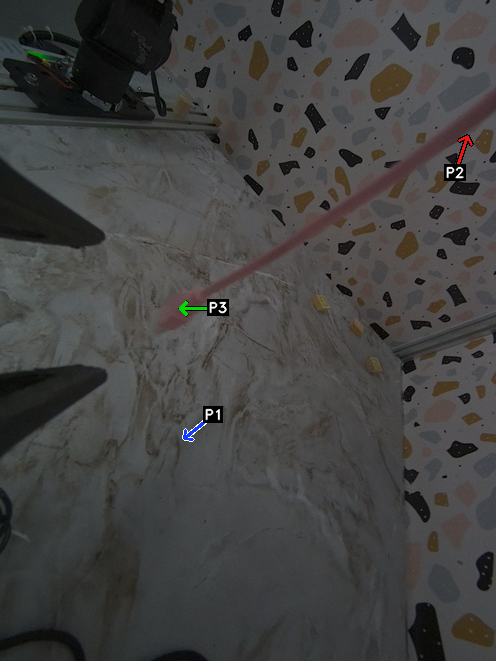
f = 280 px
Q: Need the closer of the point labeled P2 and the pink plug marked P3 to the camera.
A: pink plug marked P3
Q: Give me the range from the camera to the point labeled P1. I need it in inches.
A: 10.8
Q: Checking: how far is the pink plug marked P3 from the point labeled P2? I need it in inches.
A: 23.6
